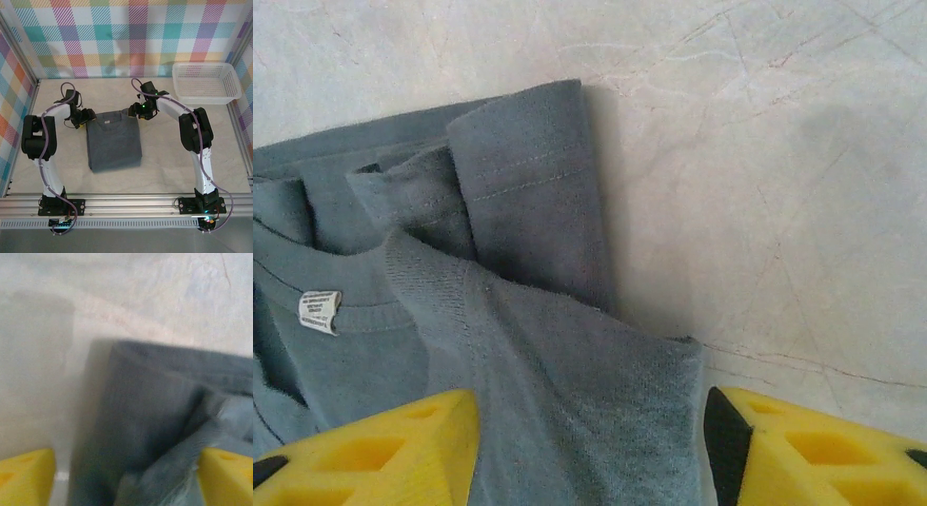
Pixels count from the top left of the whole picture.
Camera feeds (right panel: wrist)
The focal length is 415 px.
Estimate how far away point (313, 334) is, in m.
0.188
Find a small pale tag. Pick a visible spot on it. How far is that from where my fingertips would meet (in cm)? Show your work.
Where the fingertips would meet: at (591, 411), depth ~ 9.3 cm
Small pale tag: at (318, 312), depth ~ 18.0 cm
Ahead = object depth - fingertip depth = 18.0 - 9.3 = 8.7 cm
Right of the fingertips ~ -11.9 cm
Down from the fingertips ~ -1.0 cm
Distance = sqrt(ahead**2 + right**2 + down**2) = sqrt(8.7**2 + (-11.9)**2 + (-1.0)**2) = 14.8 cm
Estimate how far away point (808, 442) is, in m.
0.072
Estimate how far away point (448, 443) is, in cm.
7.7
